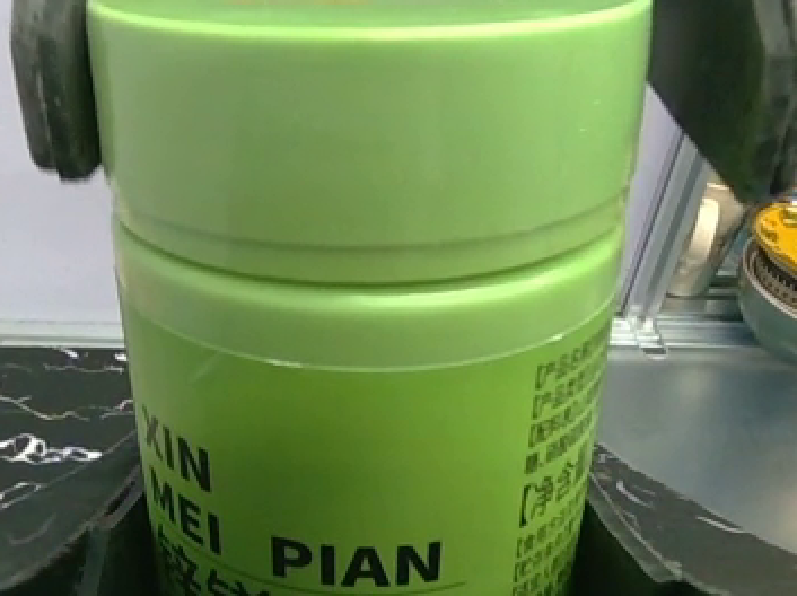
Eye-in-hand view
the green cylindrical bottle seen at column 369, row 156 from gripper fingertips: 9.1 cm
